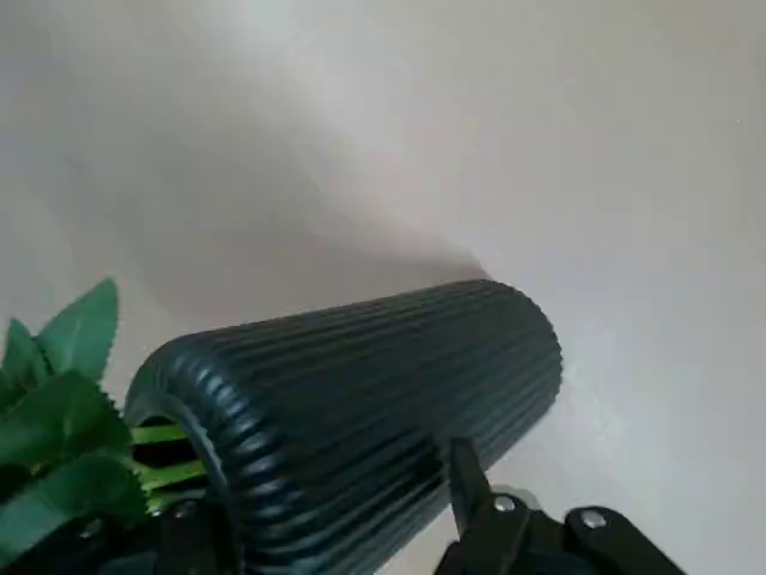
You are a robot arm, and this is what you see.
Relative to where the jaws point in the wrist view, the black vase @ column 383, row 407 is 2.4 cm up.
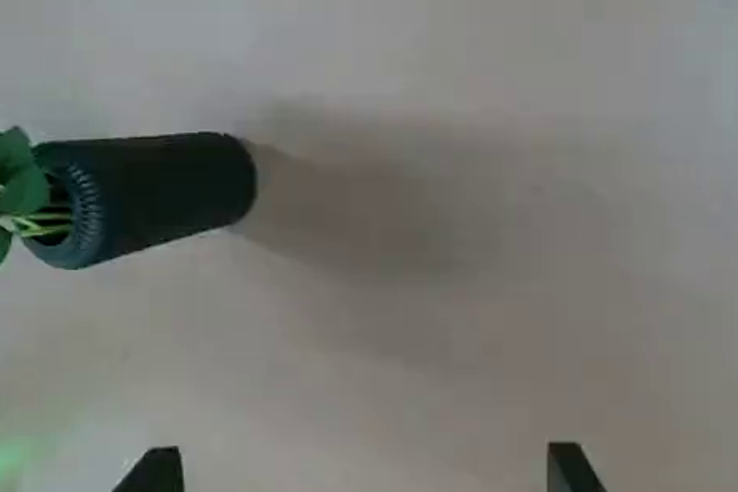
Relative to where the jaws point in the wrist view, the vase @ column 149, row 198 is 4.3 cm up.
